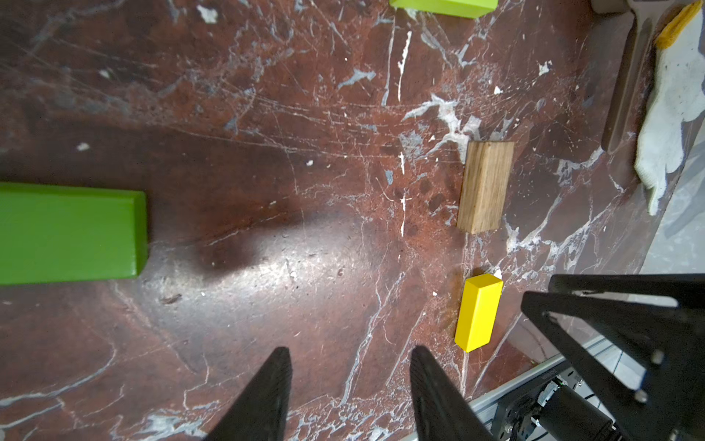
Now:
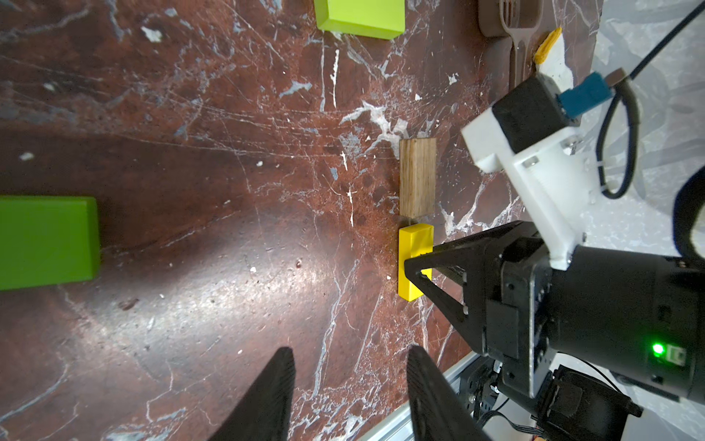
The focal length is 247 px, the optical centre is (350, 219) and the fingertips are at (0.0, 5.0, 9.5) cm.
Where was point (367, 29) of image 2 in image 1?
[448, 5]
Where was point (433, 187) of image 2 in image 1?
[501, 199]
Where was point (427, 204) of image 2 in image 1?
[491, 219]
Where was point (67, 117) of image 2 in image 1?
[120, 107]
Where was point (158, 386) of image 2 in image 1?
[195, 378]
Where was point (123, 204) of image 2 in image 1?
[171, 199]
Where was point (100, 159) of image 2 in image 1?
[151, 152]
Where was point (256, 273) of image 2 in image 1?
[296, 279]
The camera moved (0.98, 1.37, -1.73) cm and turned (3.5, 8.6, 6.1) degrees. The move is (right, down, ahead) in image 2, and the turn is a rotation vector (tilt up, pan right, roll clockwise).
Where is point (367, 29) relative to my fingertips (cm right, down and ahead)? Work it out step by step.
Same point in image 1: (448, 5)
Lens distortion: small, but non-square pixels can throw off triangulation
Depth by eye ≈ 15.6 cm
Right of the camera ≈ 1.0 cm
Down from the camera ≈ -11.3 cm
From the fingertips = (right, down, depth) - fingertips = (1.0, -11.3, 15.6) - (0.0, 5.0, 9.5) = (1.0, -16.3, 6.1) cm
Between the fingers? no
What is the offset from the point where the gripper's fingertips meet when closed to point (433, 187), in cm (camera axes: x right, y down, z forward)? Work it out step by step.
Same point in image 1: (501, 199)
Lens distortion: small
Without the rotation = (501, 199) rotated by (-3.5, -8.6, -6.1) degrees = (452, 202)
Parallax in x = 452 - 433 = 19 px
Pixels from centre = 452 - 350 = 102 px
Depth = (focal length * move right - pixels from centre * move ahead) / parallax = (247 * 0.98 - 102 * (-1.73)) / 19 = (242.06 - (-176.46)) / 19 = 418.52 / 19 = 22.0 cm
Right of the camera ≈ 7.3 cm
Down from the camera ≈ -2.7 cm
From the fingertips = (right, down, depth) - fingertips = (7.3, -2.7, 22.0) - (0.0, 5.0, 9.5) = (7.3, -7.7, 12.5) cm
Between the fingers? no
